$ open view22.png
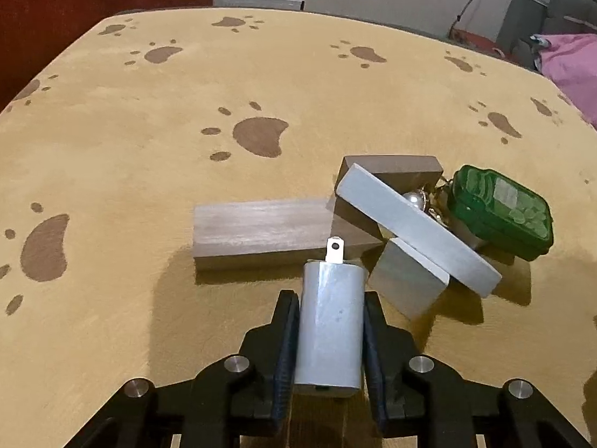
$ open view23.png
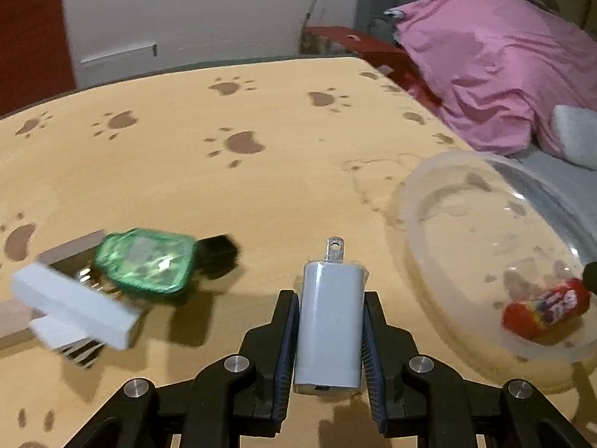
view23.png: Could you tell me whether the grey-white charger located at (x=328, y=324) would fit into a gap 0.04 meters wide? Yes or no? yes
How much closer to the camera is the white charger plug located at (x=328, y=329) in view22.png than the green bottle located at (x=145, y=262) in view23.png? 0.073 meters
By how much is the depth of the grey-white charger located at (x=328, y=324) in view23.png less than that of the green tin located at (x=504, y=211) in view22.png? 0.057 meters
